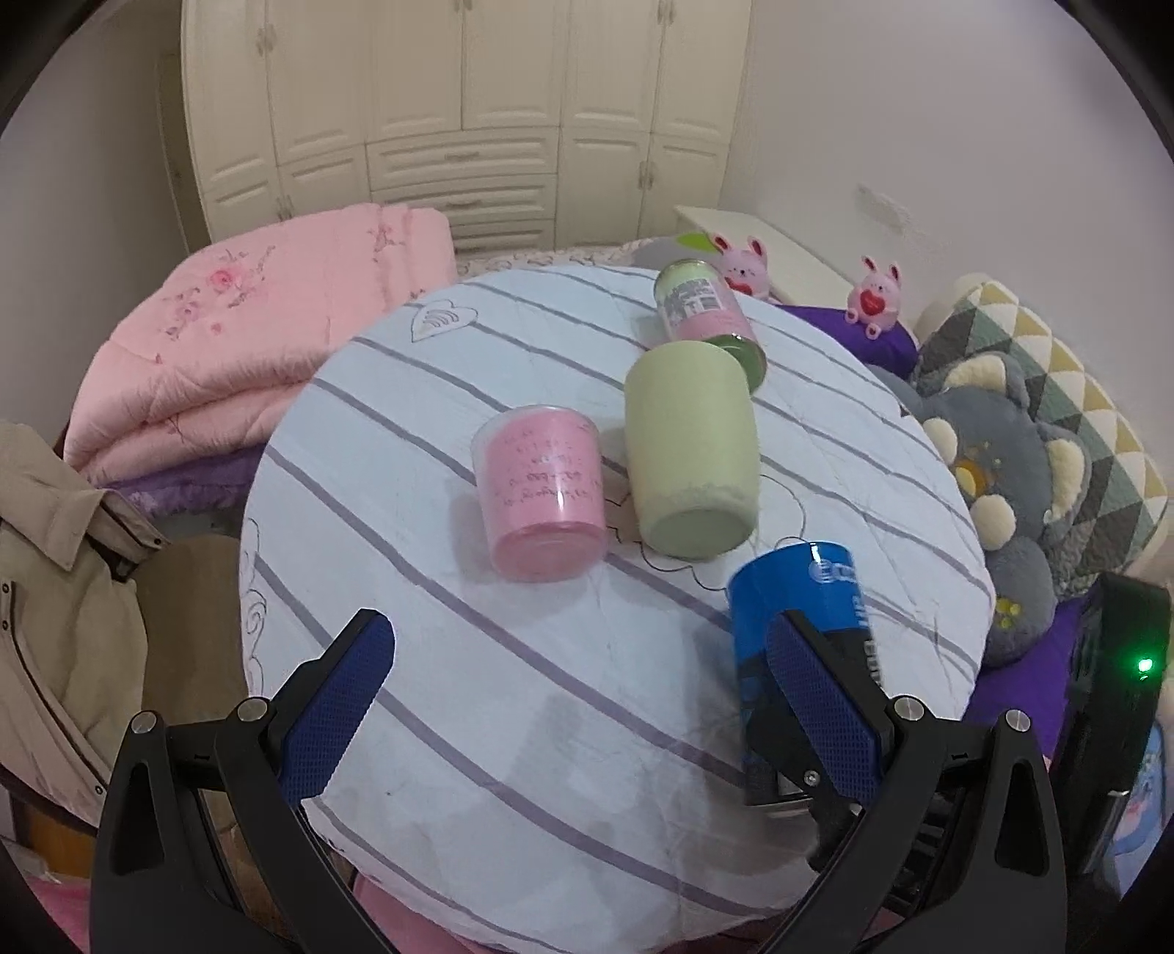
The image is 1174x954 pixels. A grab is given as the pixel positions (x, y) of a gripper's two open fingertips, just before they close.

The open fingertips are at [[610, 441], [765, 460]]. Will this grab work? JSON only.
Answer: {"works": true}

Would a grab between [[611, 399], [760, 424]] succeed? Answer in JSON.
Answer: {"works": true}

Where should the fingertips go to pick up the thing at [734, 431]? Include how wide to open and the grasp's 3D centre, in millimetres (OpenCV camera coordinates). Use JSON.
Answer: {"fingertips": [[610, 437], [765, 452]], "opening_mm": 90, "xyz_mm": [62, -21, 241]}

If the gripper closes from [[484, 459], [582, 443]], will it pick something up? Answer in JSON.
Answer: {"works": false, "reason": "too_narrow"}

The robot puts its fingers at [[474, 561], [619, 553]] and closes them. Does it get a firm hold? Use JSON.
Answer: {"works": true}

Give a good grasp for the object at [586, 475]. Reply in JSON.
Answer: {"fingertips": [[456, 477], [614, 489]]}

